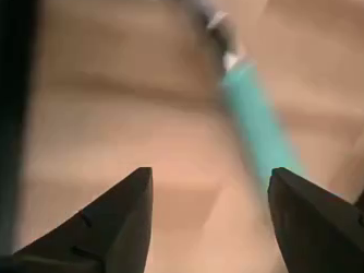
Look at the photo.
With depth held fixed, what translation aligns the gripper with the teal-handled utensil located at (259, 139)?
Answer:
That's 17 millimetres right and 4 millimetres up.
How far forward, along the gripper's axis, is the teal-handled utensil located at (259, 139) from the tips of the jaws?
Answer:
30 millimetres.
